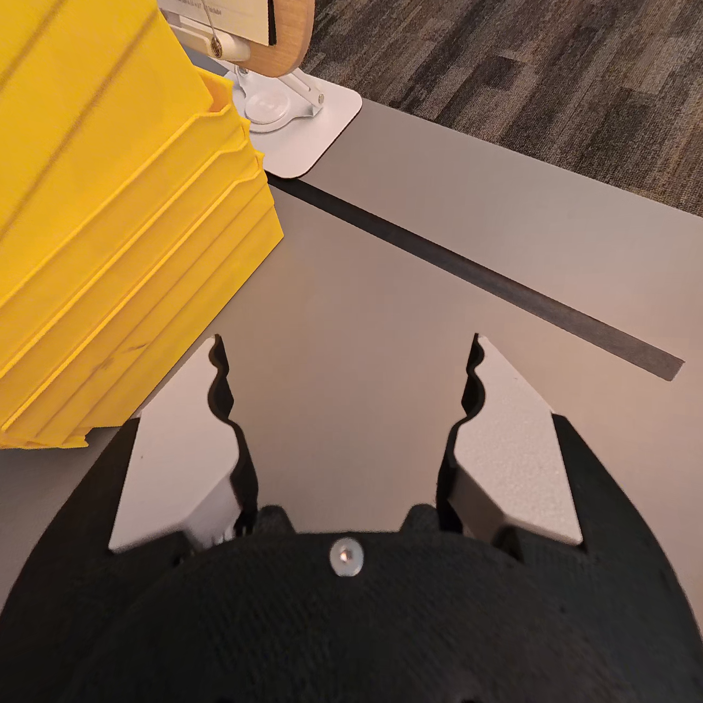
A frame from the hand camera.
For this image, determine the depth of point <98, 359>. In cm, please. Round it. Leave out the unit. 23
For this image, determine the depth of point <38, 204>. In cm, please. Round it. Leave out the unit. 16
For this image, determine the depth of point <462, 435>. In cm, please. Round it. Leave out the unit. 8
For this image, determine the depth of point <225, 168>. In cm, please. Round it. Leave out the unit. 23
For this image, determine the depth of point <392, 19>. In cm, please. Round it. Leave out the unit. 160
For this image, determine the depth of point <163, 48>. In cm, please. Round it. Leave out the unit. 16
